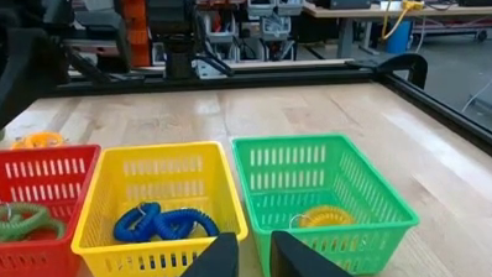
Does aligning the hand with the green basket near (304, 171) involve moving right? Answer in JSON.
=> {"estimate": true}
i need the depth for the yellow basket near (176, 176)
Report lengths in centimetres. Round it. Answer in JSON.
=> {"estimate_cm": 38}
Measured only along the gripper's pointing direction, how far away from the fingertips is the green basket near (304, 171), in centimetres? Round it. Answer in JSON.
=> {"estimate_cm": 27}
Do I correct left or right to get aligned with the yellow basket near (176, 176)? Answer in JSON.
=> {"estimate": "left"}
